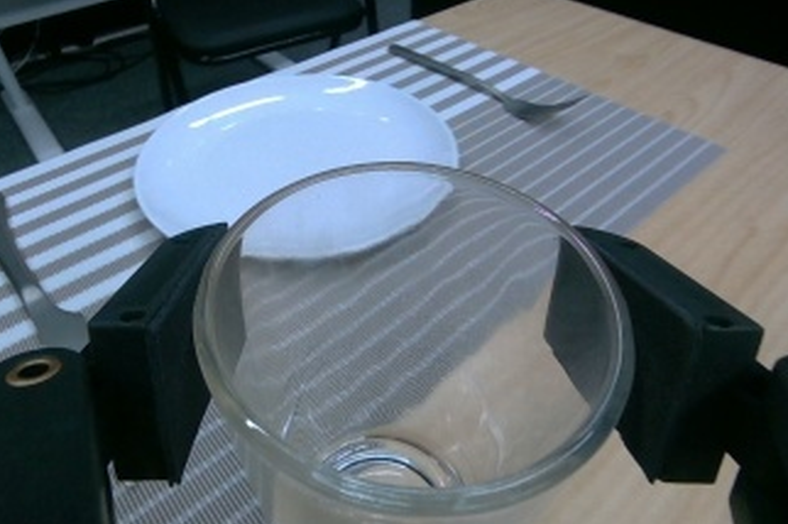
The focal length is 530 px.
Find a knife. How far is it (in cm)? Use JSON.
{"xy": [59, 324], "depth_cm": 26.1}
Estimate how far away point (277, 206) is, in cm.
9.5
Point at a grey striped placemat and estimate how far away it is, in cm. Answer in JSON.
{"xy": [600, 162], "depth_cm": 35.0}
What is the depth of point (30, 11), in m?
1.491
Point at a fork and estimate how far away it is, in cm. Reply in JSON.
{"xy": [529, 111], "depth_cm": 39.3}
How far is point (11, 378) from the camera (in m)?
0.066
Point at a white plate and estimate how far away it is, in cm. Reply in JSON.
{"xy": [285, 128], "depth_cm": 37.7}
